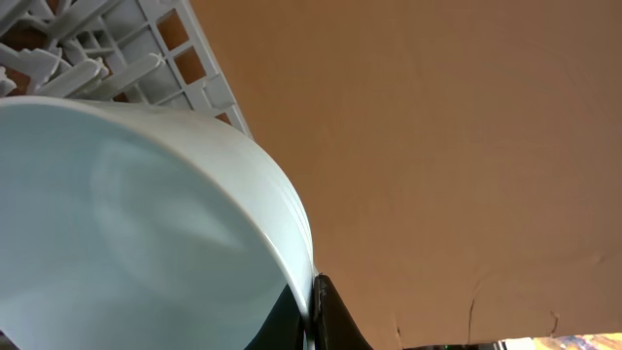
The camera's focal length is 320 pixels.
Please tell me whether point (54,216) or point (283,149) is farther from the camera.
point (283,149)
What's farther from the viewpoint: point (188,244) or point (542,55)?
point (542,55)
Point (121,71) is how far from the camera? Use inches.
10.4 in
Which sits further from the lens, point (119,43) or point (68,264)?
point (119,43)
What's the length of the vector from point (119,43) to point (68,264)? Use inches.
8.6 in
